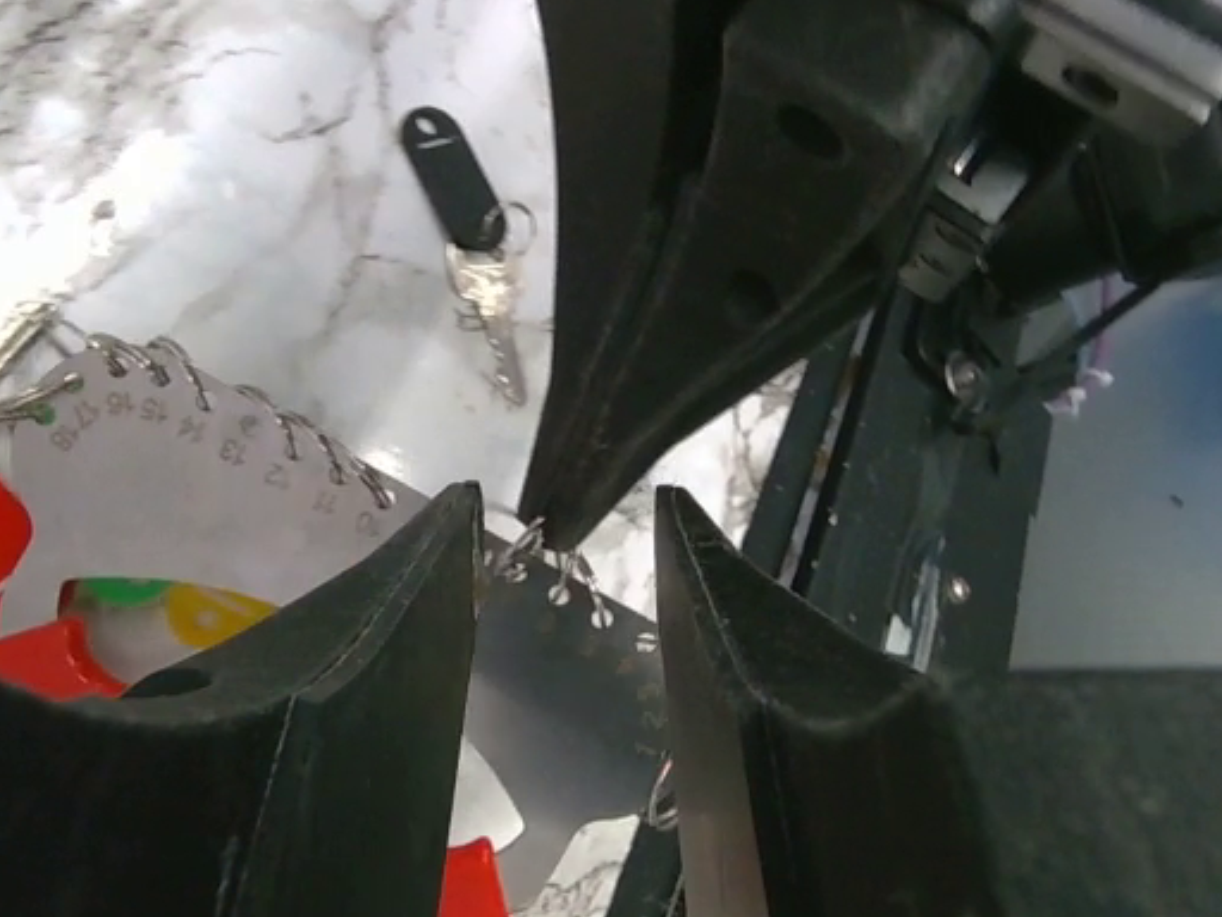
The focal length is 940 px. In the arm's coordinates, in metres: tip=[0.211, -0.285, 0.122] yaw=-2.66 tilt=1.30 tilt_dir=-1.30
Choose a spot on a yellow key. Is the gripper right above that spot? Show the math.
Yellow key: at (204, 617)
Spot straight below the gripper: (316, 589)
Offset right in the picture ≈ -0.033 m
Offset up in the picture ≈ -0.012 m
Picture right, in the arm's axes = (cos(yaw), sin(yaw)) = (cos(-2.66), sin(-2.66)) = (-0.886, -0.463)
Picture up, in the arm's axes = (-sin(yaw), cos(yaw)) = (0.463, -0.886)
Move = offset right × picture right + offset up × picture up = -0.033 × (-0.886, -0.463) + (-0.012) × (0.463, -0.886) = (0.024, 0.026) m
Target = tip + move = (0.211, -0.285) + (0.024, 0.026) = (0.235, -0.259) m
Distance to move = √(0.024² + 0.026²) = 0.035 m
Lined up (within 0.02 m)? 0.035 ≥ 0.02, so no
